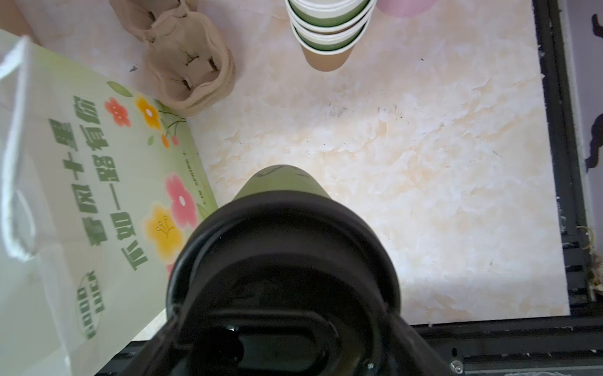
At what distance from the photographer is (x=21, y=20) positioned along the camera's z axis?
1.213ft

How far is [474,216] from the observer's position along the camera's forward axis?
35.7 cm

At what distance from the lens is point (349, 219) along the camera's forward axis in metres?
0.09

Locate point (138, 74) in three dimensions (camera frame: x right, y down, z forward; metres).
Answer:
(-0.260, -0.170, 0.374)

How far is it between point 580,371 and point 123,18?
727mm

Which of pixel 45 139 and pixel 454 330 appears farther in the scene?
pixel 454 330

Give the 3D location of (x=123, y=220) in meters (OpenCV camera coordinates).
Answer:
(-0.139, 0.024, 0.188)

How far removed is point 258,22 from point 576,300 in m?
0.57

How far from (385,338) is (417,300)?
0.33 metres

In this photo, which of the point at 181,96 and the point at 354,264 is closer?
the point at 354,264

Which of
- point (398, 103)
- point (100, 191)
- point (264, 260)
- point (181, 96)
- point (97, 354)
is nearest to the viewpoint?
point (264, 260)

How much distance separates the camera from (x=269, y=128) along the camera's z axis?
1.201 ft

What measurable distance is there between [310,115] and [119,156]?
241 millimetres

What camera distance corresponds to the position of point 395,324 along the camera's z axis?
0.08 metres

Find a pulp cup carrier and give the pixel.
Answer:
(176, 48)

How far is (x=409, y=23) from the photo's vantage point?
344mm

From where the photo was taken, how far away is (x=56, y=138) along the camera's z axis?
153 millimetres

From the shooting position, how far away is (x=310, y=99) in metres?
0.36
